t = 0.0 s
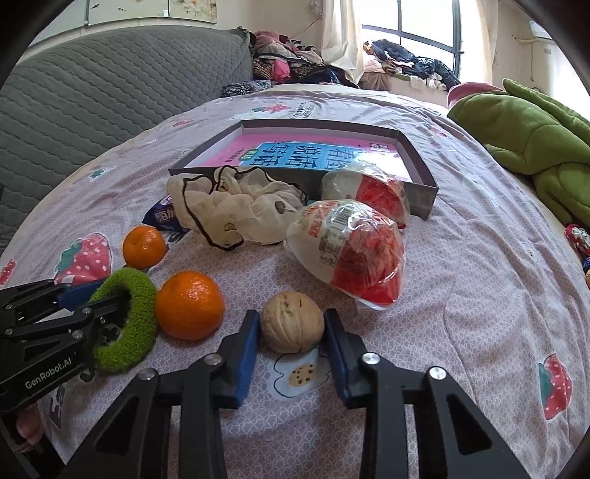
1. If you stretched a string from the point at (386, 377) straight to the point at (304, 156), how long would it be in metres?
0.291 m
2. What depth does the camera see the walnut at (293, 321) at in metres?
0.100 m
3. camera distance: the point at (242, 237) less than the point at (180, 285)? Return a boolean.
false
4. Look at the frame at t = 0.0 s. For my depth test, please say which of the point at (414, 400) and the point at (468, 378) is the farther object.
the point at (468, 378)
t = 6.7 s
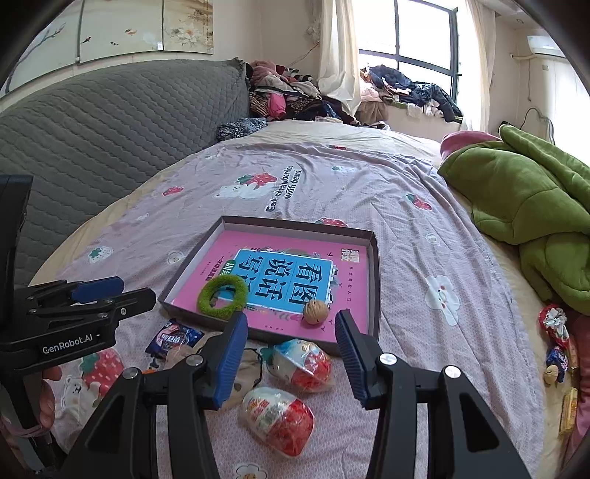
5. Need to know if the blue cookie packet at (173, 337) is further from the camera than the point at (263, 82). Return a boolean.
false
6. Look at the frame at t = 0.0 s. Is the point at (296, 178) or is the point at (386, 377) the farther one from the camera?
the point at (296, 178)
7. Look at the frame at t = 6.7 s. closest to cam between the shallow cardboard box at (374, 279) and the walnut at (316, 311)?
the walnut
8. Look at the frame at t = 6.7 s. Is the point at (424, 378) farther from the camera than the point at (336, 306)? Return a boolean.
false
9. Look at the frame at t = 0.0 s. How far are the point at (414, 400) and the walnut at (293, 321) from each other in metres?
0.063 m
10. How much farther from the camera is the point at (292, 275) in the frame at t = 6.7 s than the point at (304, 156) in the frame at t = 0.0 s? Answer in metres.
0.060 m
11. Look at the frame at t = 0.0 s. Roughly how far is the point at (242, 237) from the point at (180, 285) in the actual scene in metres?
0.052 m
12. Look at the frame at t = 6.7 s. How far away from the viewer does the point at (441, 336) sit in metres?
0.241 m
